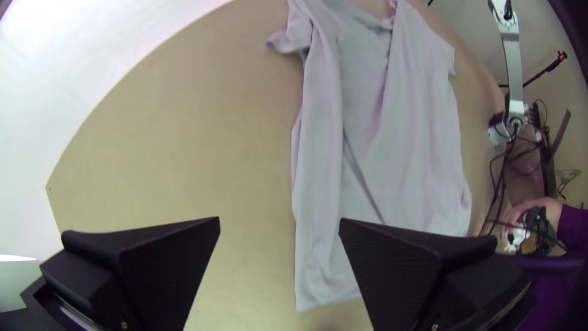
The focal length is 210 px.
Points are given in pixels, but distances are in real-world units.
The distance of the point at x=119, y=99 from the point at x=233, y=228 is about thirty-three centimetres.
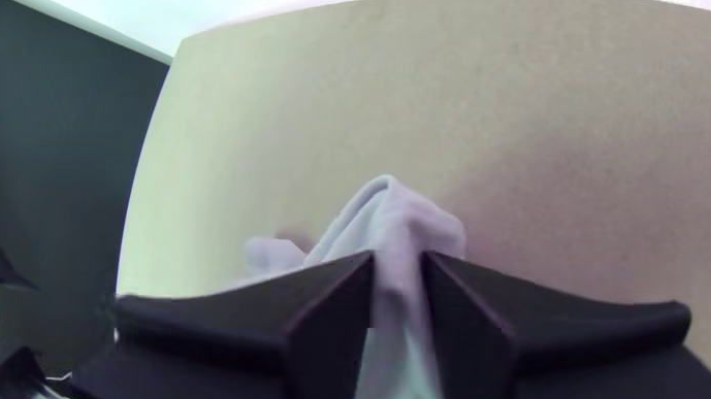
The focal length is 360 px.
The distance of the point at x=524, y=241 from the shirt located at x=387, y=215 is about five centimetres.
